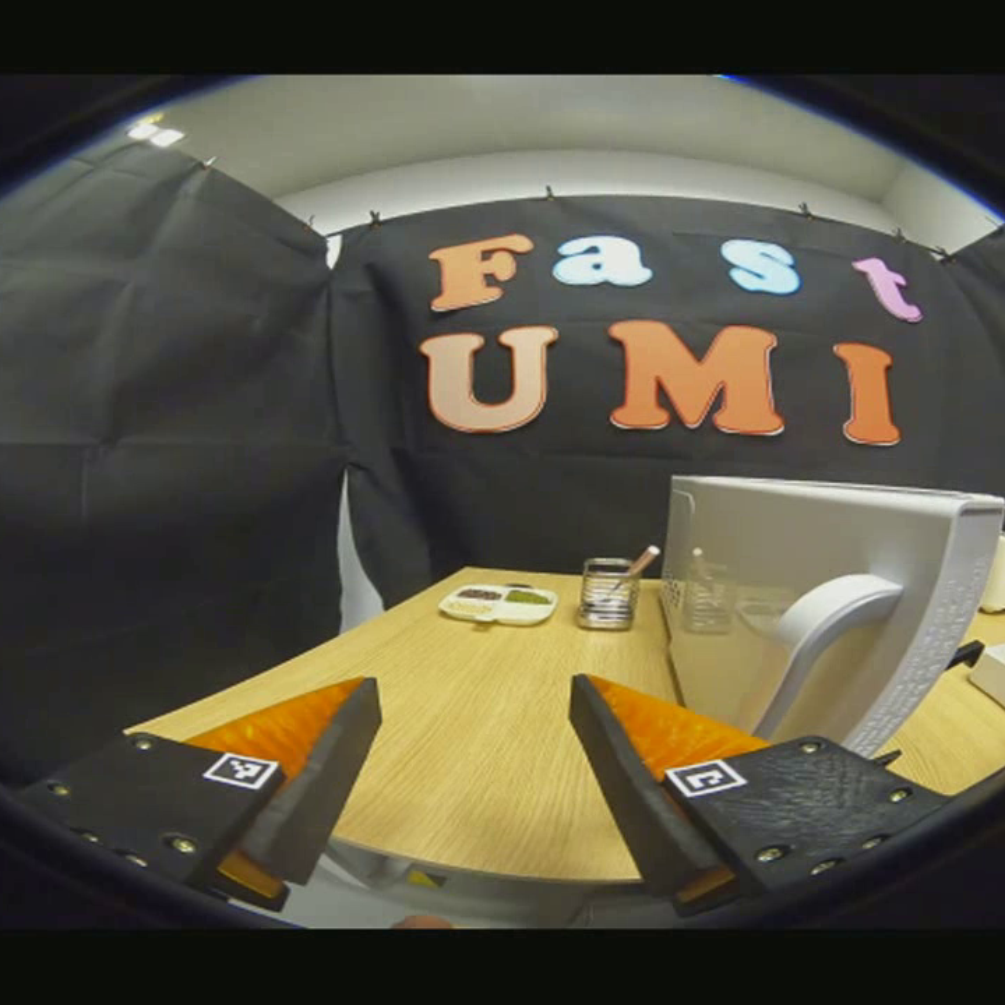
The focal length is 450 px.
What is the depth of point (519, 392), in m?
0.976
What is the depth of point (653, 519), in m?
0.920
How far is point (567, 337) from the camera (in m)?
0.926
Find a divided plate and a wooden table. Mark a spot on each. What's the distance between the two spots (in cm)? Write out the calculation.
Divided plate: at (497, 603), depth ≈ 68.8 cm
Wooden table: at (472, 796), depth ≈ 25.6 cm
Difference in the image plane ≈ 7.5 cm
Depth difference = 68.8 - 25.6 = 43.2 cm
Straight-line distance = √(difference in the image plane² + depth difference²) = √(7.5² + 43.2²) = 43.8 cm
